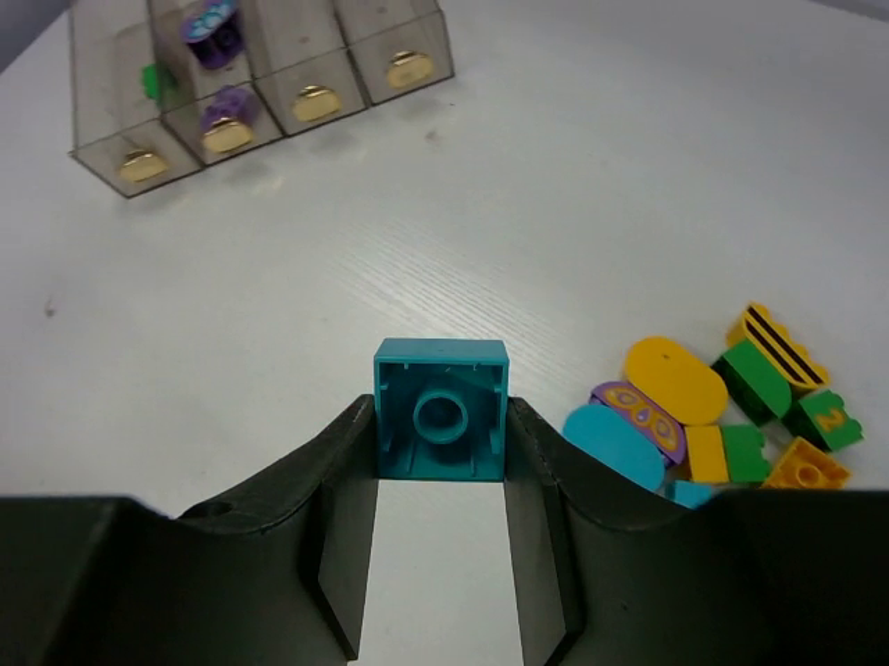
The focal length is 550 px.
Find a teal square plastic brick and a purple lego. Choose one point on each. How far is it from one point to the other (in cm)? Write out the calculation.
Teal square plastic brick: at (439, 389), depth ≈ 13.4 cm
Purple lego: at (211, 33), depth ≈ 50.1 cm
Difference across the image ≈ 35.8 cm
Depth difference = 50.1 - 13.4 = 36.7 cm
Distance = √(difference across the image² + depth difference²) = √(35.8² + 36.7²) = 51.3 cm
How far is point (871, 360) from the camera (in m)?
0.336
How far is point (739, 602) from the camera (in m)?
0.032
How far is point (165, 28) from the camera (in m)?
0.544
